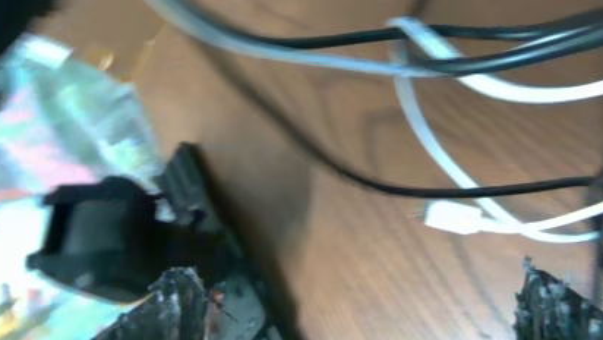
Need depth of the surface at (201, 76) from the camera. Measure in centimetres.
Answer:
67.8 centimetres.
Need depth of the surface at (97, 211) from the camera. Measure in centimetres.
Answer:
37.2 centimetres.
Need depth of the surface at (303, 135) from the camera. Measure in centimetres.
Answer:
46.6 centimetres.
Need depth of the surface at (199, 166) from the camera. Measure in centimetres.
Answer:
57.1 centimetres.
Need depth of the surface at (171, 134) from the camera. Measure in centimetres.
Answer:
68.5 centimetres.
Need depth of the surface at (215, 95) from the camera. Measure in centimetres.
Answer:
62.7 centimetres.
